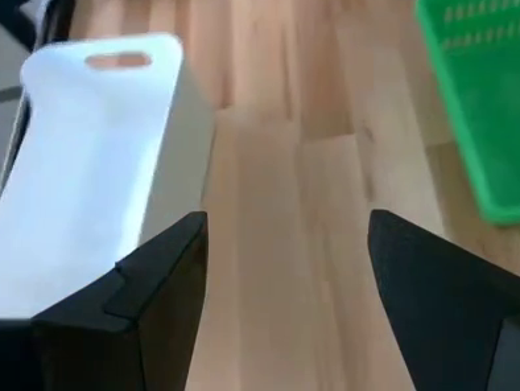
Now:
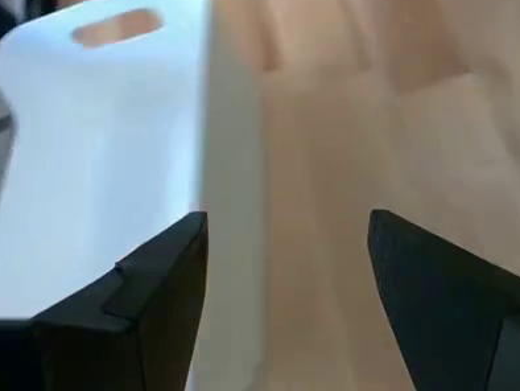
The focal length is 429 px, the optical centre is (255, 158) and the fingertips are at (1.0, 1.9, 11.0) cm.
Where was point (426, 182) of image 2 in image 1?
[311, 207]
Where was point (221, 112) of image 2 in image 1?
[179, 136]
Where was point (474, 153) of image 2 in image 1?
[344, 191]
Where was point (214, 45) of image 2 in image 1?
[183, 92]
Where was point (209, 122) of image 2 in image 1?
[169, 144]
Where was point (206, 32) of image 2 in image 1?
[179, 81]
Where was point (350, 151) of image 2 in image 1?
[266, 176]
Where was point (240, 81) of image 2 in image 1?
[199, 113]
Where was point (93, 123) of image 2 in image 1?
[88, 126]
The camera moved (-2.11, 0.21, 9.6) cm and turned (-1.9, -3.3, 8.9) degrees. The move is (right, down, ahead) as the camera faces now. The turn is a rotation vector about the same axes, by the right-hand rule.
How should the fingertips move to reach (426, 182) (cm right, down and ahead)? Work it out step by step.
Match in image 1: (311, 207)
Lens distortion: small
Corrected for the turn = (311, 207) rotated by (1.9, 3.3, -8.9) degrees = (342, 182)
Parallax in x = 342 - 426 = -84 px
Pixels from centre = 342 - 255 = 87 px
Depth = (focal length × move right - pixels from centre × move ahead) / parallax = (429 × (-2.11) - 87 × 9.6) / (-84) = (-905.19 - 835.2) / (-84) = -1740.39 / (-84) = 20.7 cm
Right of the camera = (x - centre x) × depth / focal length = (426 - 255) × 20.7 / 429 = 8.3 cm
Down from the camera = (y - centre y) × depth / focal length = (182 - 158) × 20.7 / 429 = 1.2 cm
From the fingertips = (right, down, depth) - fingertips = (8.3, 1.2, 20.7) - (1.0, 1.9, 11.0) = (7.3, -0.7, 9.7) cm
Between the fingers? no
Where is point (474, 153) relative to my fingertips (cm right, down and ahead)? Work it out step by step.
Match in image 1: (344, 191)
Lens distortion: small
Corrected for the turn = (344, 191) rotated by (1.9, 3.3, -8.9) degrees = (373, 161)
Parallax in x = 373 - 474 = -101 px
Pixels from centre = 373 - 255 = 118 px
Depth = (focal length × move right - pixels from centre × move ahead) / parallax = (429 × (-2.11) - 118 × 9.6) / (-101) = (-905.19 - 1132.8) / (-101) = -2037.99 / (-101) = 20.2 cm
Right of the camera = (x - centre x) × depth / focal length = (474 - 255) × 20.2 / 429 = 10.3 cm
Down from the camera = (y - centre y) × depth / focal length = (153 - 158) × 20.2 / 429 = -0.2 cm
From the fingertips = (right, down, depth) - fingertips = (10.3, -0.2, 20.2) - (1.0, 1.9, 11.0) = (9.3, -2.1, 9.2) cm
Between the fingers? no
